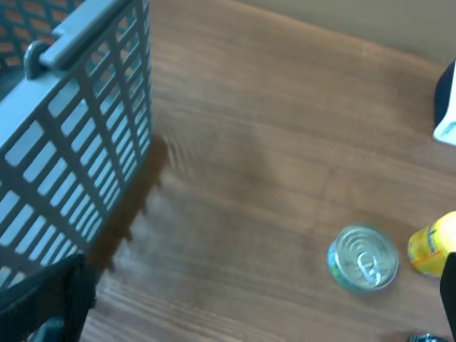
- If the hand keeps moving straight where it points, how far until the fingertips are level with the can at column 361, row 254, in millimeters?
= 236
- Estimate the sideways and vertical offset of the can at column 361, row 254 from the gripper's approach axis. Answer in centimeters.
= 10.8 to the right, then 21.3 down
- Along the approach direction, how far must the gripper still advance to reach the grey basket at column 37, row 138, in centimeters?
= 11.0
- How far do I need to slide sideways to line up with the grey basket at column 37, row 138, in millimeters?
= 132 to the left
